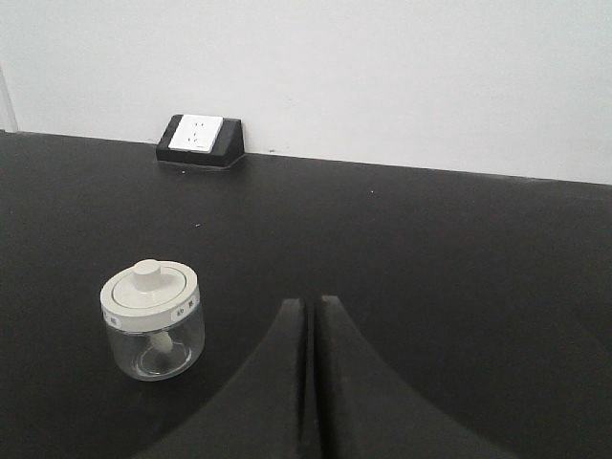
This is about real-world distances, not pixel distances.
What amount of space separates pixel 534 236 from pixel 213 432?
657 mm

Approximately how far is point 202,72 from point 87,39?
0.247 m

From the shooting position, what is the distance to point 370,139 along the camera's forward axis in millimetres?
876

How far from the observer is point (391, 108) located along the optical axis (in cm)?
83.7

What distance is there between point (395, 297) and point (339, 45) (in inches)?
18.72

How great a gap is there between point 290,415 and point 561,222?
712 millimetres

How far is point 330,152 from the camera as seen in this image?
91.0 cm

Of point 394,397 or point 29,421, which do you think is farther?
point 29,421

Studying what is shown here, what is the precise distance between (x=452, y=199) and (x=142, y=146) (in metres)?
0.637

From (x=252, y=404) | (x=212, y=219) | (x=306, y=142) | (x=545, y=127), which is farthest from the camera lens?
(x=306, y=142)

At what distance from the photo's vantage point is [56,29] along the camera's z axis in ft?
3.114

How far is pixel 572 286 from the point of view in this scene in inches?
21.45

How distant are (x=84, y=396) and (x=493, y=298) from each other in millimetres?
419

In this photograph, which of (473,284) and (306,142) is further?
(306,142)

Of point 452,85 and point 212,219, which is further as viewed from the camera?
point 452,85

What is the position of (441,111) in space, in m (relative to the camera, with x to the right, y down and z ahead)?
(0.232, -0.176, 0.815)

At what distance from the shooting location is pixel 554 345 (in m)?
0.458

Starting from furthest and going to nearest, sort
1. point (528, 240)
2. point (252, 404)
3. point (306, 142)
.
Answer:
point (306, 142) > point (528, 240) > point (252, 404)

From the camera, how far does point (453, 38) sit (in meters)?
0.755

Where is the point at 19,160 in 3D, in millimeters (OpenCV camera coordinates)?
(-565, -106, 942)

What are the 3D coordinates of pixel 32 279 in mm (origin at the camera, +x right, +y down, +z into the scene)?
(-330, 80, 574)

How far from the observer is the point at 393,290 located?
1.772 ft

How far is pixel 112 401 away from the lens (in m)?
0.408
